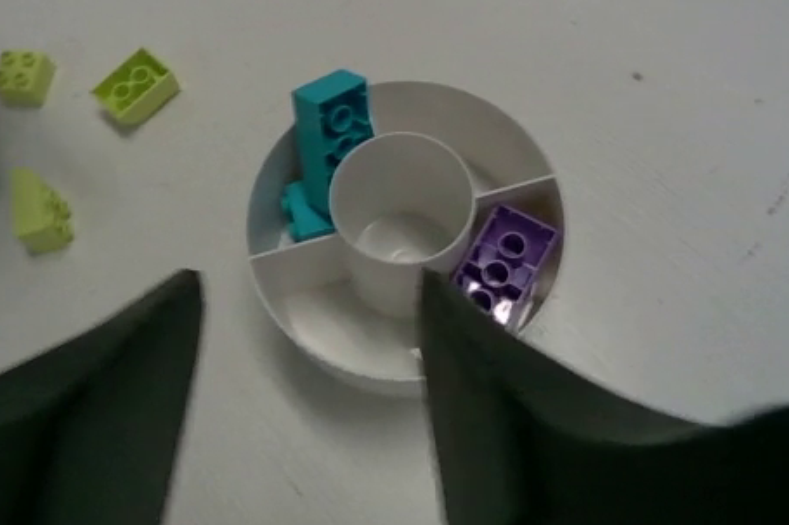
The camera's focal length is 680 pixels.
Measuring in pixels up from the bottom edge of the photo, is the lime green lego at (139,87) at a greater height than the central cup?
yes
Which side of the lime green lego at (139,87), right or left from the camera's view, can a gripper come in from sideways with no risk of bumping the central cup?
left
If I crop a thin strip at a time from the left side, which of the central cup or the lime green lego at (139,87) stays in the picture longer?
the central cup
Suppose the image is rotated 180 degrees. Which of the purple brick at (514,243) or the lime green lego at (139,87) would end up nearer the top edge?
the purple brick
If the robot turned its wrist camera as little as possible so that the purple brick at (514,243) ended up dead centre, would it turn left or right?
right
